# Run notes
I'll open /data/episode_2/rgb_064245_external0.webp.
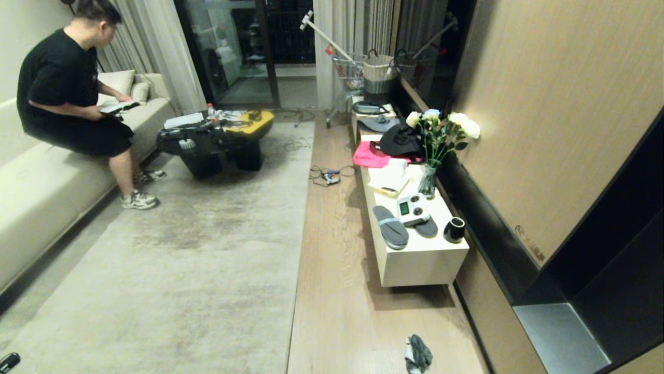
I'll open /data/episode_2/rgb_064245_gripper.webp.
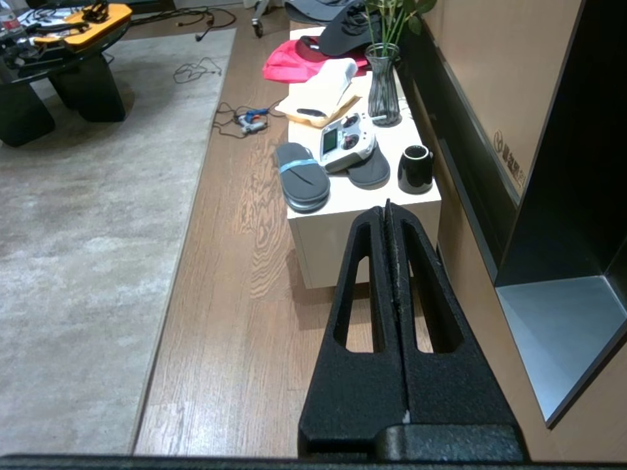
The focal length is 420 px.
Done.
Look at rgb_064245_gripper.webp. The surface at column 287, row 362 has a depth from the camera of 121 cm.
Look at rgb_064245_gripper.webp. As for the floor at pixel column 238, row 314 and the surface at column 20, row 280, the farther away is the surface at column 20, row 280.
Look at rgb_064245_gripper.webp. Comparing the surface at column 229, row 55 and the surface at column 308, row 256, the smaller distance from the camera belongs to the surface at column 308, row 256.
